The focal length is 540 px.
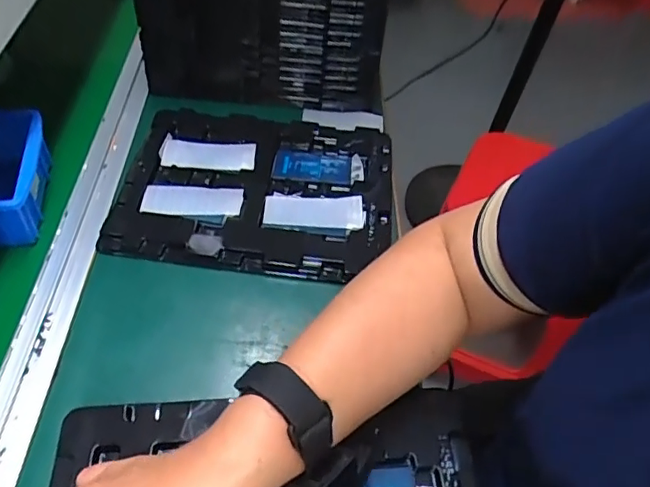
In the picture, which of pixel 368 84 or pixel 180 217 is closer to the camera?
pixel 180 217

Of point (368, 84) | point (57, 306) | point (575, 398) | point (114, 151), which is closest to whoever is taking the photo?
point (575, 398)

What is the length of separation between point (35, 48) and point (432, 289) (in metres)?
0.87

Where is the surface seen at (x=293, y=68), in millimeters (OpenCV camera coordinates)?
(-37, -207, 643)

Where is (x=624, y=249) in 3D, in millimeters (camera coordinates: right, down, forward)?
(145, 3, 269)

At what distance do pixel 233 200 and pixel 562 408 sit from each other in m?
0.37

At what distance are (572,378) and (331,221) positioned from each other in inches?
12.34

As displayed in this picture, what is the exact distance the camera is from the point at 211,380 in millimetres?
447

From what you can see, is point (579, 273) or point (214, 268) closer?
point (579, 273)

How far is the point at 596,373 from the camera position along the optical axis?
26.3cm

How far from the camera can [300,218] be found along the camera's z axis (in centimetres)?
54.8

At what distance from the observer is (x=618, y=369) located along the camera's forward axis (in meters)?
0.25

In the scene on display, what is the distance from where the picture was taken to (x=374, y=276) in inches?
13.91

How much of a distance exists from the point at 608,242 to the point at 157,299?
358 mm

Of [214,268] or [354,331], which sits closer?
[354,331]

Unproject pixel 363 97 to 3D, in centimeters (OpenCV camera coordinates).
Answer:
(4.7, -18.2, 67.8)

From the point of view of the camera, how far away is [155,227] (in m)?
0.52

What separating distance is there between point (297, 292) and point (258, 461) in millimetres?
247

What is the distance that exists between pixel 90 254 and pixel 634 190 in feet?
1.45

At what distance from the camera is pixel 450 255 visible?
0.36m

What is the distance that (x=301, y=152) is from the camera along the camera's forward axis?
61.7cm

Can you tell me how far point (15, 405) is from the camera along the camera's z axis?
0.42m

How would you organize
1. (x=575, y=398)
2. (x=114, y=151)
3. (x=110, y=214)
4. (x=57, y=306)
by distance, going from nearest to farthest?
(x=575, y=398), (x=57, y=306), (x=110, y=214), (x=114, y=151)
